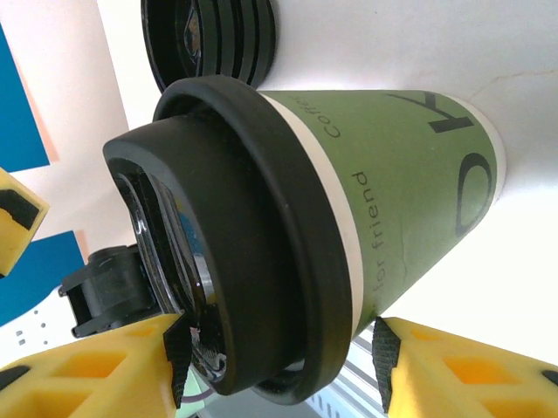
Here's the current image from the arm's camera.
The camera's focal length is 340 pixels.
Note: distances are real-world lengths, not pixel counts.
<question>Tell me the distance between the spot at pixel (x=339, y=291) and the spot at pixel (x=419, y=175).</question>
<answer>1.6 inches.</answer>
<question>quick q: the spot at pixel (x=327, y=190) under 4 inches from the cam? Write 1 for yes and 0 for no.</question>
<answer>1</answer>
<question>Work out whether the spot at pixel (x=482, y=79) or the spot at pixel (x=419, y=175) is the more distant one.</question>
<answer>The spot at pixel (x=482, y=79).</answer>
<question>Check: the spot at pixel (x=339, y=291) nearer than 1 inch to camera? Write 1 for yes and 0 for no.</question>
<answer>0</answer>
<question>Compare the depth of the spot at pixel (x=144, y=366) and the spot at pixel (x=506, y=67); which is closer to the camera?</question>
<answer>The spot at pixel (x=144, y=366).</answer>
